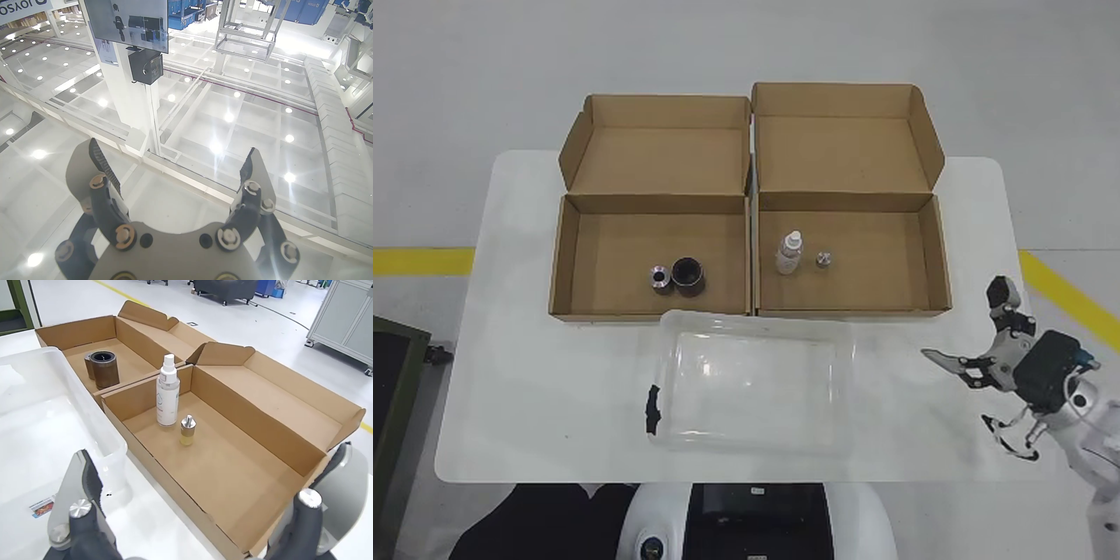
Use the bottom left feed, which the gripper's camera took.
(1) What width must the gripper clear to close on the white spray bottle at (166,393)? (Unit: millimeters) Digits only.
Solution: 38
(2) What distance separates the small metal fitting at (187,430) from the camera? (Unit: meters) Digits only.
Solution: 0.359
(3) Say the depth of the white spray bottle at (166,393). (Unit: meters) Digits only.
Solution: 0.353
